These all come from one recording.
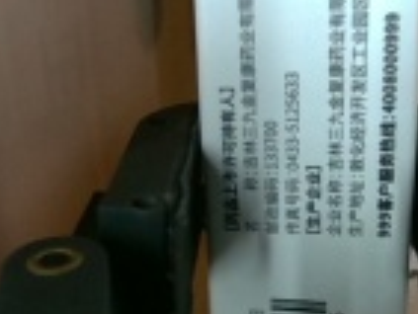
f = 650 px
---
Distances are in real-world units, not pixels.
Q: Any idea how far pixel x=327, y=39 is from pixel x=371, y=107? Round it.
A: approximately 1 centimetre
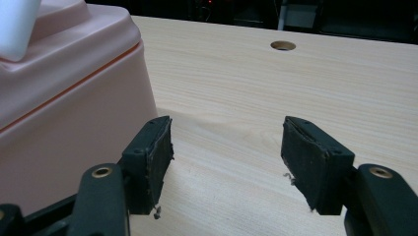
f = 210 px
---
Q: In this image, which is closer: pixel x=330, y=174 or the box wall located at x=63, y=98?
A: pixel x=330, y=174
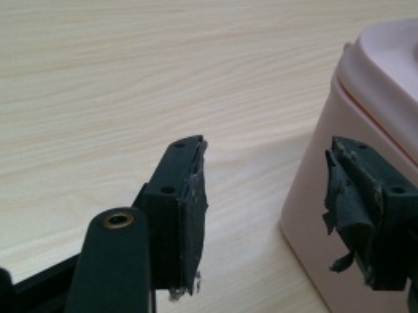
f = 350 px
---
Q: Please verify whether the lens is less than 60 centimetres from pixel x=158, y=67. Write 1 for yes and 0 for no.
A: 1
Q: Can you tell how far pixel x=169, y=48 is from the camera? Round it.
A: approximately 37 centimetres
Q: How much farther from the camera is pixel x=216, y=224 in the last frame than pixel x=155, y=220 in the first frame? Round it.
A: 17 centimetres
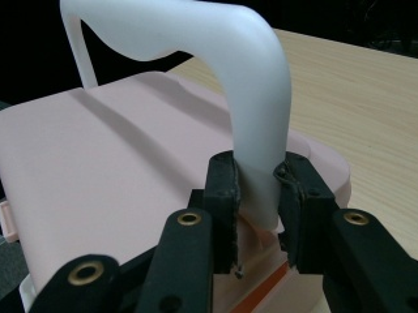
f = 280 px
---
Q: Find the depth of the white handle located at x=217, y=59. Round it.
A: approximately 8 centimetres
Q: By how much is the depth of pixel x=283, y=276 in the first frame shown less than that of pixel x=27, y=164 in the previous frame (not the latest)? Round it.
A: 18 centimetres
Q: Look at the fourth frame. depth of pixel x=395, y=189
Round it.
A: approximately 29 centimetres
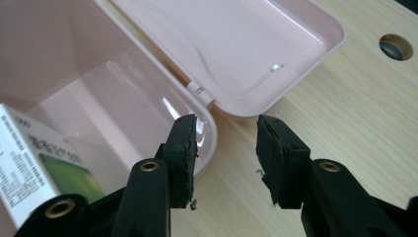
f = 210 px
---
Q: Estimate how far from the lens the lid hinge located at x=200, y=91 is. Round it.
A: approximately 14 centimetres
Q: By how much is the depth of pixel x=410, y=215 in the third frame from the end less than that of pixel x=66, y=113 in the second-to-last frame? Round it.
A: 14 centimetres
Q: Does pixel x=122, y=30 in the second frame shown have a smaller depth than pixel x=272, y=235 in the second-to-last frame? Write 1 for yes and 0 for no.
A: 0
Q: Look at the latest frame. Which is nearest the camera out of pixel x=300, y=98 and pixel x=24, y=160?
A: pixel x=24, y=160
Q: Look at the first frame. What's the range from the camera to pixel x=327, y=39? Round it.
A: approximately 7 centimetres
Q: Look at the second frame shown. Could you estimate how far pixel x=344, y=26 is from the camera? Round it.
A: approximately 104 centimetres
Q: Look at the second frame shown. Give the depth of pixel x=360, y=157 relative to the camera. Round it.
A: approximately 22 centimetres
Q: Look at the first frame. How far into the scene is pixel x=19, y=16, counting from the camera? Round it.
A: approximately 7 centimetres
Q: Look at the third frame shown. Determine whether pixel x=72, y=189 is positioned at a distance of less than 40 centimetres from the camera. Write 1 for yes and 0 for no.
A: 1
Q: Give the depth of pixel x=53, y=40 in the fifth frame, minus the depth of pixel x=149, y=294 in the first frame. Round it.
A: 15 centimetres
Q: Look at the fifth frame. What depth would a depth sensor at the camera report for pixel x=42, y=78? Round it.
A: approximately 25 centimetres
